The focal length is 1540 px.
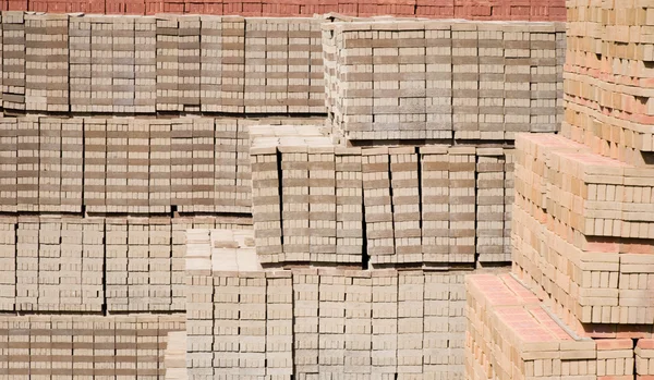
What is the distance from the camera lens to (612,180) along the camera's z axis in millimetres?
9617

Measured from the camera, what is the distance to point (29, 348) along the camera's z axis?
1588 cm

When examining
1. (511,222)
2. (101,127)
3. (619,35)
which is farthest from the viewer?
(101,127)

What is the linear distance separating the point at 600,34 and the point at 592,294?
1798mm

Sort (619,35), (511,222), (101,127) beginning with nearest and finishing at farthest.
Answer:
(619,35), (511,222), (101,127)

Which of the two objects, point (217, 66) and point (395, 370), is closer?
point (395, 370)

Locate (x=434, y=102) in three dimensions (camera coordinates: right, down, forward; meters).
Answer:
(0.93, -0.76, 13.39)

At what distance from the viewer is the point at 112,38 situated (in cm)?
1582

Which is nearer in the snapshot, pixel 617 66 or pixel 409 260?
pixel 617 66

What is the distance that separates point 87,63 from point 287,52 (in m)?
2.07

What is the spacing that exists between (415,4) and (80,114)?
4.77 m

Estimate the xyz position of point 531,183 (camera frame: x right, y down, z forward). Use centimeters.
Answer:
(146, -5, 1097)

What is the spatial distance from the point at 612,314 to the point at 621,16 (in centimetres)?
188

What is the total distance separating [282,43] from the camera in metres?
15.8

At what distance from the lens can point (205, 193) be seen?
52.2 ft

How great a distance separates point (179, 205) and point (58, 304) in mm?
1606

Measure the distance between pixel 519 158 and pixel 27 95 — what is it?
258 inches

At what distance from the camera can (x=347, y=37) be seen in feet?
43.7

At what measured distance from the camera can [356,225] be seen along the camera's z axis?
1334 centimetres

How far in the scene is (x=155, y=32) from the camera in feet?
51.9

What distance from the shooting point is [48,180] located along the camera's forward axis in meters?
15.8

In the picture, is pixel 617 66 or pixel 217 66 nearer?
pixel 617 66

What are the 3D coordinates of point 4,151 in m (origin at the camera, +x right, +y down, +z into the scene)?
(-3.30, -0.39, 15.78)
